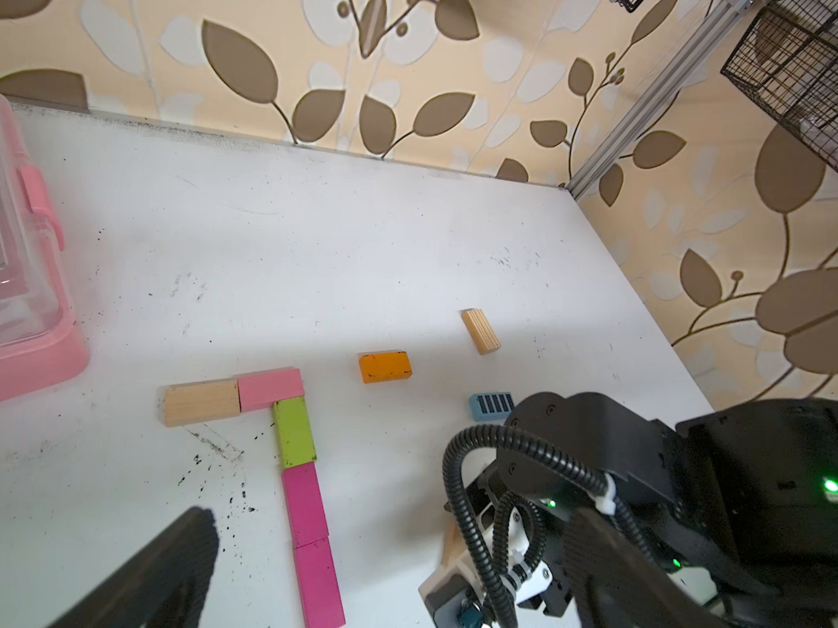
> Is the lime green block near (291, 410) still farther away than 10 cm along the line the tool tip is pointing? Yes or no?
yes
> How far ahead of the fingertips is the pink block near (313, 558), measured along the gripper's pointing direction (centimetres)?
Around 12.0 cm to go.
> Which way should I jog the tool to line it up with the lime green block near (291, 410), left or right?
Left!
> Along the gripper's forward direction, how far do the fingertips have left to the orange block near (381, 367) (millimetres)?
Roughly 282 mm ahead of the tips.
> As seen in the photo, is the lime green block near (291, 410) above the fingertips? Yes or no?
Yes.
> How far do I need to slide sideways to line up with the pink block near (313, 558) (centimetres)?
Approximately 6.5 cm to the left.
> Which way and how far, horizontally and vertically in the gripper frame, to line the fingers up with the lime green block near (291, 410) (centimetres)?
The gripper should go 9.7 cm to the left and 14.0 cm down.
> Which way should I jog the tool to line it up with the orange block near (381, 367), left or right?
Looks like left.
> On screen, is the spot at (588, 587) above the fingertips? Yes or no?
No.
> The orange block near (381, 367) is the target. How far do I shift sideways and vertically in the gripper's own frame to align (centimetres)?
The sideways and vertical offset from the gripper's axis to the orange block near (381, 367) is 1.3 cm to the left and 14.0 cm down.
